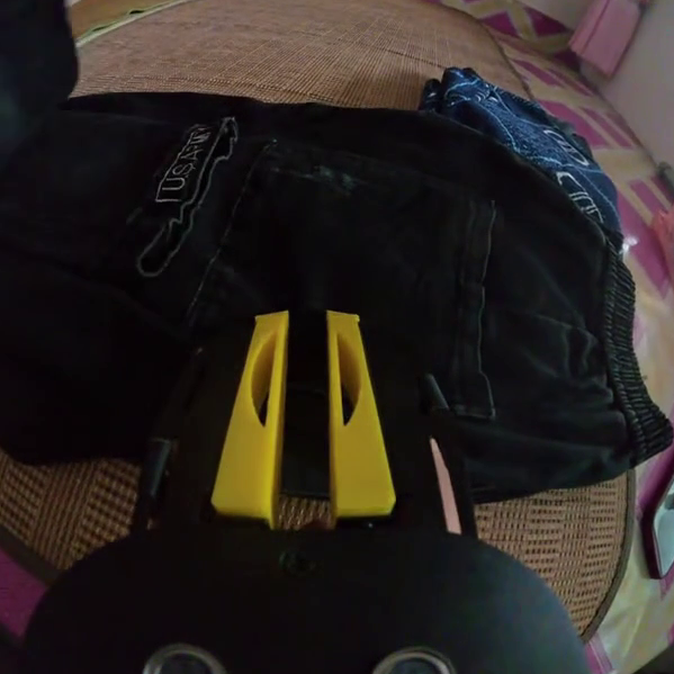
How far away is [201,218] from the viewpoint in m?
0.222

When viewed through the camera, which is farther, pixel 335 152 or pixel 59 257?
pixel 335 152

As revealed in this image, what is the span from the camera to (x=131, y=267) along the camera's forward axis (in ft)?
0.658

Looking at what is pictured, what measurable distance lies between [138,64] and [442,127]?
0.519 metres

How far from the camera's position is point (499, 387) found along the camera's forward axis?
0.208 m

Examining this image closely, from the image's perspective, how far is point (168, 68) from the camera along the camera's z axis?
14.00 inches

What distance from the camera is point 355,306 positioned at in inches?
8.37

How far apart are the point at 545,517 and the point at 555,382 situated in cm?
11.0

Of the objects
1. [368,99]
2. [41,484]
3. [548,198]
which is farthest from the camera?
[368,99]

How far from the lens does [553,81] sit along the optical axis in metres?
0.741

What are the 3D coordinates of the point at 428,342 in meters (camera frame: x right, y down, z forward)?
(0.062, 0.004, 0.213)

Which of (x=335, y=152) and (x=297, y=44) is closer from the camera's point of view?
(x=335, y=152)

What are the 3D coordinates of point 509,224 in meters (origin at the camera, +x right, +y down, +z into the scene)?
(0.153, -0.096, 0.251)

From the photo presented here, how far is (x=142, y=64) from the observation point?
356 mm

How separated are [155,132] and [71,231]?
0.143 meters

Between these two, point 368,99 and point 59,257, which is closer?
point 59,257

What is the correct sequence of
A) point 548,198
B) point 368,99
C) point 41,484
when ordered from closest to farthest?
point 41,484
point 548,198
point 368,99

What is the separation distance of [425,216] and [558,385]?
0.554 feet

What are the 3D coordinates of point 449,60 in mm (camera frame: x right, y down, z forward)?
(282, -637, 555)

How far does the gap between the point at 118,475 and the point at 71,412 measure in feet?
0.173

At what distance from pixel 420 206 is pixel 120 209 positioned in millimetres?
257

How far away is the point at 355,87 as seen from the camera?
0.389 meters

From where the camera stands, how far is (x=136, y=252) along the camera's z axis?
8.06 inches
